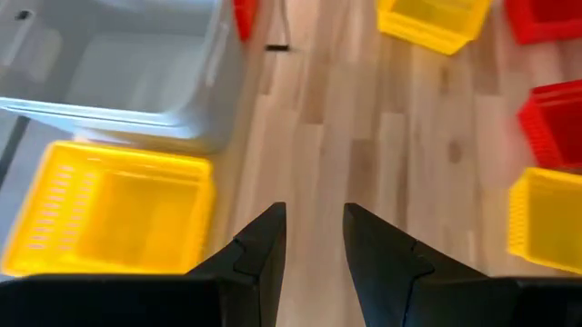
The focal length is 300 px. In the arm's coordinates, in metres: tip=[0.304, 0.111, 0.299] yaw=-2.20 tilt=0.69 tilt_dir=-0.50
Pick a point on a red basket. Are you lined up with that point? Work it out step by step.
Red basket: pixel (558, 153)
Going straight down, the gripper lands at: (326, 254)
Error right in the image ≈ 0.293 m
Error up in the image ≈ 0.116 m
Image right, in the arm's axes = (cos(yaw), sin(yaw)) = (cos(-2.20), sin(-2.20)) = (-0.589, -0.808)
Image up, in the arm's axes = (-sin(yaw), cos(yaw)) = (0.808, -0.589)
Move = error right * image right + error up * image up = 0.293 * (-0.589, -0.808) + 0.116 * (0.808, -0.589) = (-0.079, -0.305) m
New position = tip + move = (0.304, 0.111) + (-0.079, -0.305) = (0.225, -0.194) m
Distance to move = sqrt((-0.079)^2 + (-0.305)^2) = 0.315 m
Lined up (within 0.02 m)? 0.315 >= 0.02, so no
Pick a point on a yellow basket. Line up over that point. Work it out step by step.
Yellow basket: pixel (114, 218)
Going straight down, the gripper lands at: (326, 254)
Error right in the image ≈ -0.208 m
Error up in the image ≈ 0.028 m
Image right, in the arm's axes = (cos(yaw), sin(yaw)) = (cos(-2.20), sin(-2.20)) = (-0.589, -0.808)
Image up, in the arm's axes = (-sin(yaw), cos(yaw)) = (0.808, -0.589)
Move = error right * image right + error up * image up = -0.208 * (-0.589, -0.808) + 0.028 * (0.808, -0.589) = (0.145, 0.152) m
New position = tip + move = (0.304, 0.111) + (0.145, 0.152) = (0.449, 0.263) m
Distance to move = sqrt(0.145^2 + 0.152^2) = 0.210 m
Lined up before the move (within 0.02 m)? 0.210 >= 0.02, so no
